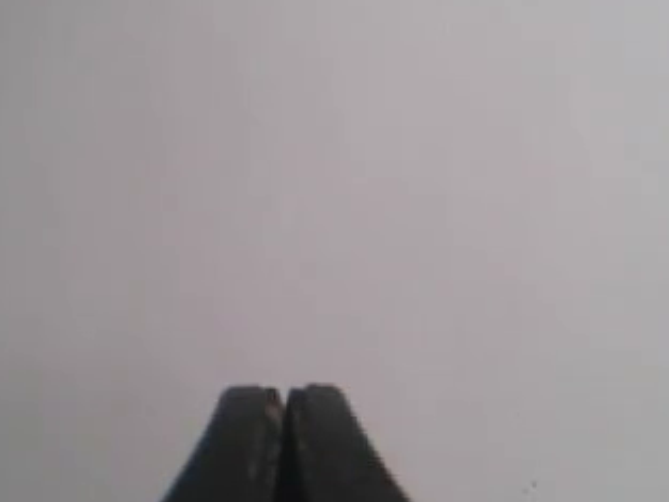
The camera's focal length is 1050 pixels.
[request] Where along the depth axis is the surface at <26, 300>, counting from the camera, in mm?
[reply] The camera is 367 millimeters from the surface at <26, 300>.
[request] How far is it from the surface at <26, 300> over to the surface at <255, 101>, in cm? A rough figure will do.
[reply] ~11 centimeters
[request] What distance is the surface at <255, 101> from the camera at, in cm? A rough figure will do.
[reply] It's 38 centimeters away.
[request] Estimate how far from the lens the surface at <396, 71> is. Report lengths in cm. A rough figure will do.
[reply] Approximately 39 centimeters.
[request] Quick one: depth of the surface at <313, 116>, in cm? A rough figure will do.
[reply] Estimated at 38 centimeters.
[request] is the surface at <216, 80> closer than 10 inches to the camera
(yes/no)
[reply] No.
